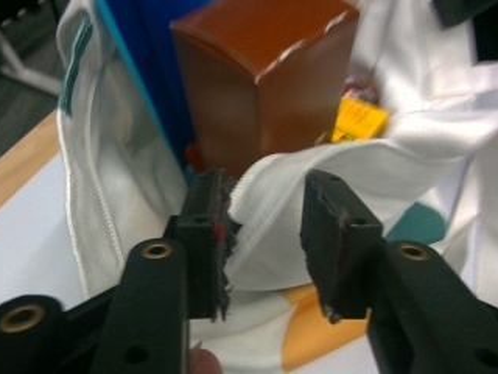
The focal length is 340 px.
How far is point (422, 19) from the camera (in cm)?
23.5
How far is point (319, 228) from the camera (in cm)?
8.9
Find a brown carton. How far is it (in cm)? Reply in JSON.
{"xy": [263, 49], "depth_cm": 12.1}
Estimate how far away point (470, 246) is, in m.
0.239
